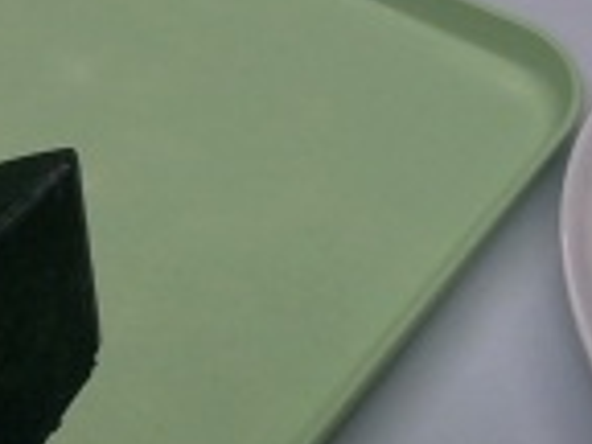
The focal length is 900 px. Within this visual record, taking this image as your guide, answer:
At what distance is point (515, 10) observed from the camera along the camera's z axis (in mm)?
293

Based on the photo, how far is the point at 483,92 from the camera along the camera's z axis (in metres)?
0.265

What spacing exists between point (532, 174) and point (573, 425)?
67 mm

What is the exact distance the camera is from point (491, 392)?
20.8 centimetres

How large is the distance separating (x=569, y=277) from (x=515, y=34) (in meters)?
0.098

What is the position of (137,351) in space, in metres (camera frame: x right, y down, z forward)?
(-0.036, 0.030, 0.224)

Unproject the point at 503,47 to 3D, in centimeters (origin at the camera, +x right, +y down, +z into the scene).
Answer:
(6.5, -5.5, 27.1)

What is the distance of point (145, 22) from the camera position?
305 mm

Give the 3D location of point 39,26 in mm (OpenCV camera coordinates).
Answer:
(-84, -66, 309)

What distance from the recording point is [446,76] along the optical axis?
0.271 meters

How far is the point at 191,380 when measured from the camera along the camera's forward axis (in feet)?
0.714

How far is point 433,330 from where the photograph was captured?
0.220m

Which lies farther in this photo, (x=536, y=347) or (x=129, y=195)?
(x=129, y=195)

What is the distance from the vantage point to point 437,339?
0.218 metres

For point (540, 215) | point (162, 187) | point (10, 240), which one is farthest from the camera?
point (162, 187)

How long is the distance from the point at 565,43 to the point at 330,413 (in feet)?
0.498

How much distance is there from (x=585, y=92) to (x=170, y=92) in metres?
0.128

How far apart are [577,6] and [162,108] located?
14.2 centimetres

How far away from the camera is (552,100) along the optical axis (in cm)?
25.7

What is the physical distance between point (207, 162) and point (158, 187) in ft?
0.050

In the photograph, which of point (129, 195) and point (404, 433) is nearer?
point (404, 433)

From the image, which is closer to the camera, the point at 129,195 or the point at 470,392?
the point at 470,392

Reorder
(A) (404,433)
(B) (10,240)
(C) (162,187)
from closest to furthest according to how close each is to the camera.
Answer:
(B) (10,240) < (A) (404,433) < (C) (162,187)
